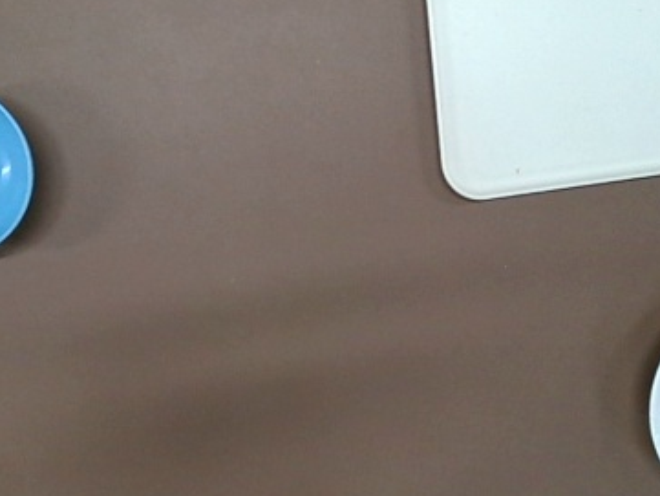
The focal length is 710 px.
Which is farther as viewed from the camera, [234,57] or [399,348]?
[399,348]

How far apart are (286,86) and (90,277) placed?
0.227 m

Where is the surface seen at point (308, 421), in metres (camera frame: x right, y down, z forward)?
(-0.020, 0.155, 0.624)

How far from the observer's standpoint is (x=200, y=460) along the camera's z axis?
0.617 m

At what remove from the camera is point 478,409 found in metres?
0.642

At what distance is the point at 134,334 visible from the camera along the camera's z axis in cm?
59.4

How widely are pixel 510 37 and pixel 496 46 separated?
14 millimetres

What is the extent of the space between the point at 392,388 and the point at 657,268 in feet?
0.833

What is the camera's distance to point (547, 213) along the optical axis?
0.625 metres

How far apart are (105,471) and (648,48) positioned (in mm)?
586

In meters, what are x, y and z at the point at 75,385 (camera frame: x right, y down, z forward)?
(-0.221, 0.119, 0.594)

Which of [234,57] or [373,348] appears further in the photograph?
[373,348]

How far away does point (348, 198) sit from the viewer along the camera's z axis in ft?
1.975

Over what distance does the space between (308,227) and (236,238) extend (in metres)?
0.061

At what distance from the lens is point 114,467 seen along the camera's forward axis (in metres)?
0.608

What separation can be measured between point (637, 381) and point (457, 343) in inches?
6.70

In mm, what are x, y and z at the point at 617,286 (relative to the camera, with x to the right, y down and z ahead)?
(250, 35, 641)

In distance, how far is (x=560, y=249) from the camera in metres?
0.630

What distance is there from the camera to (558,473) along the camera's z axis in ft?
2.164

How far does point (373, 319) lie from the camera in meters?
0.618
